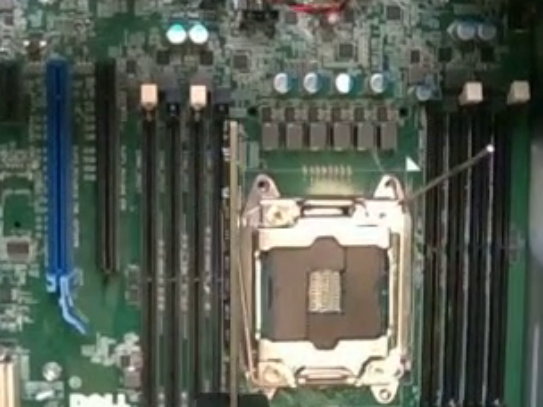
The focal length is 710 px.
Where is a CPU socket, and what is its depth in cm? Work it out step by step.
Location: (322, 268)
Edge pixels: (322, 383), (325, 198)
Apparent size = √((325 − 322)² + (383 − 198)²) = 185 px
Physical size ≈ 8.3 cm
Distance from the camera = focal length × physical size ÷ apparent size = 710 × 8.3 ÷ 185 = 31.9 cm
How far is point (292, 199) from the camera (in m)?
0.31
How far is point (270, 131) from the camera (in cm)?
30.3
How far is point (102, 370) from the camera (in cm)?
31.3
